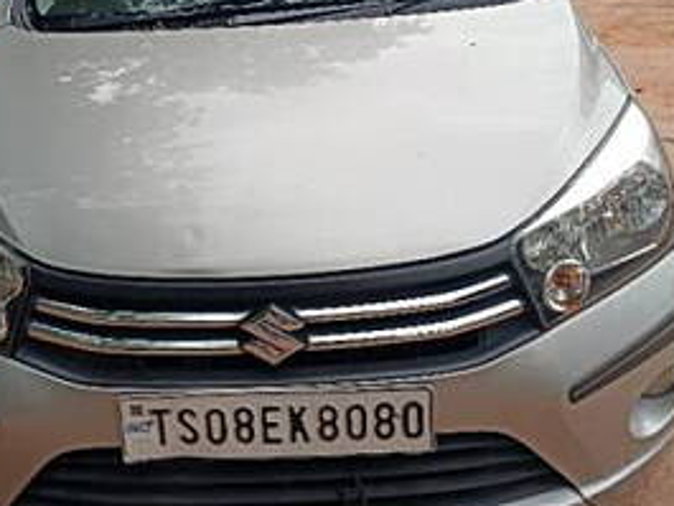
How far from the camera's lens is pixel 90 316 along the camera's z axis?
1.68 metres

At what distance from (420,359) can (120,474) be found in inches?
20.9

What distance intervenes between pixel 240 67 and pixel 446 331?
79cm

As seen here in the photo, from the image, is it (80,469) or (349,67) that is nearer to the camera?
(80,469)

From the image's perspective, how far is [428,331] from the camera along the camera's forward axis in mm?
1671

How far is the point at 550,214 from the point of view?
176 cm

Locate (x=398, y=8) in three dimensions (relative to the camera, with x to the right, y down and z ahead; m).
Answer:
(0.14, -0.57, 2.38)

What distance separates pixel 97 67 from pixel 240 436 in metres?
0.94

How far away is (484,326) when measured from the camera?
5.57 feet

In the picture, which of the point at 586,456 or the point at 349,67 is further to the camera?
the point at 349,67

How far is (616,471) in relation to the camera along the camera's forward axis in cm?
185

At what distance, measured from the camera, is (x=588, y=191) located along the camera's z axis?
1815 millimetres

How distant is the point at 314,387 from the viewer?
165cm

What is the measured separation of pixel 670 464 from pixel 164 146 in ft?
4.49

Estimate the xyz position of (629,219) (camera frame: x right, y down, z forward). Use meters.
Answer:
(0.52, -0.06, 1.85)

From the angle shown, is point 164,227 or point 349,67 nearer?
point 164,227

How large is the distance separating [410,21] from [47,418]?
120 centimetres

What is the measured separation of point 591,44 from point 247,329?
1156mm

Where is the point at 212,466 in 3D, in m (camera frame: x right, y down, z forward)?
(-0.20, 0.35, 1.72)

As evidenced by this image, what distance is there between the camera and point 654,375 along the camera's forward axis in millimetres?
1863

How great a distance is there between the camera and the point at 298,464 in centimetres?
172
